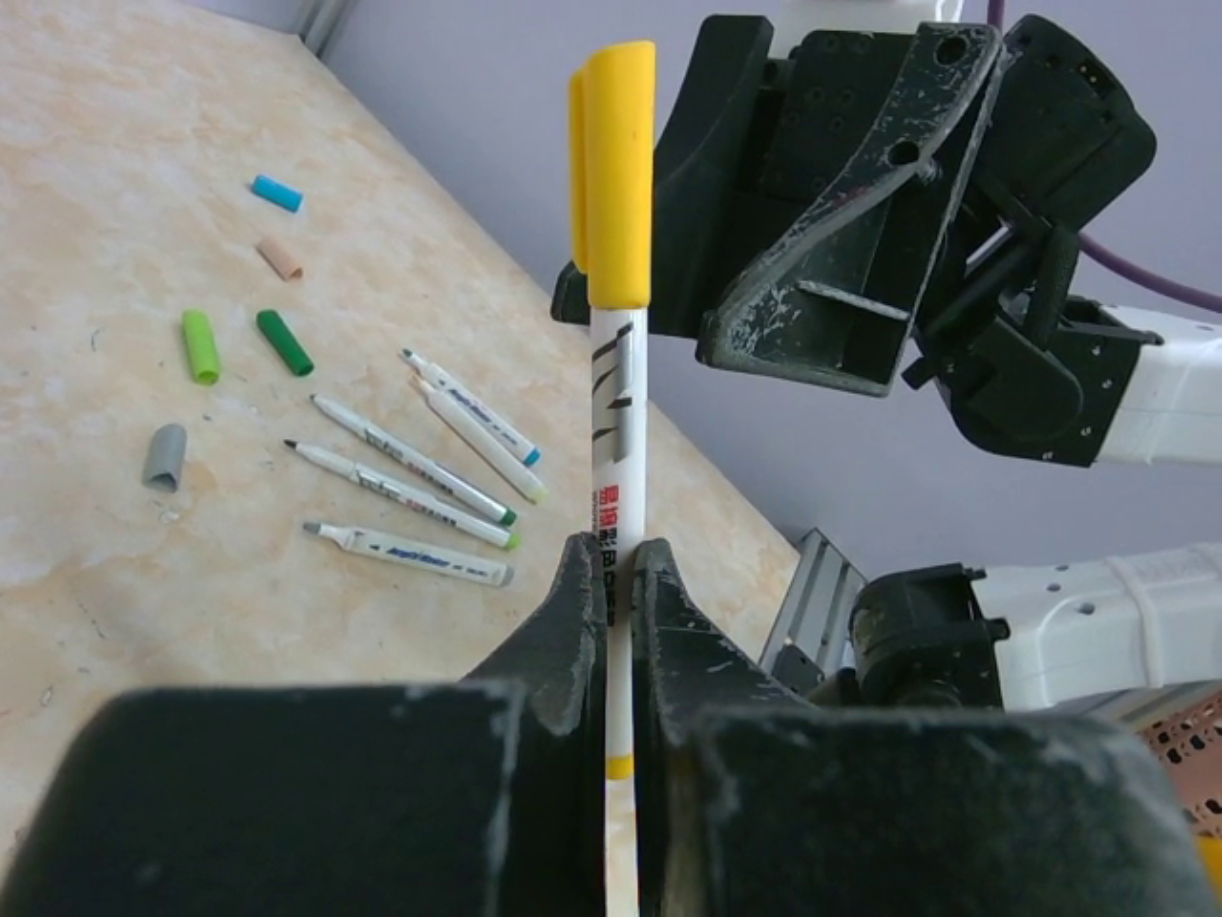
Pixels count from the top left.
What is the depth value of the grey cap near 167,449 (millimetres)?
About 312 millimetres
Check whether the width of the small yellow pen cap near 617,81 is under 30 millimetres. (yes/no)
Yes
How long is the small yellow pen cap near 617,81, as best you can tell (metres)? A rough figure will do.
About 0.04 metres
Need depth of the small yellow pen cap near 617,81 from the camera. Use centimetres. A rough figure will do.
About 12 centimetres
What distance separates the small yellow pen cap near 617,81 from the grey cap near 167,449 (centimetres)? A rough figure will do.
About 28 centimetres
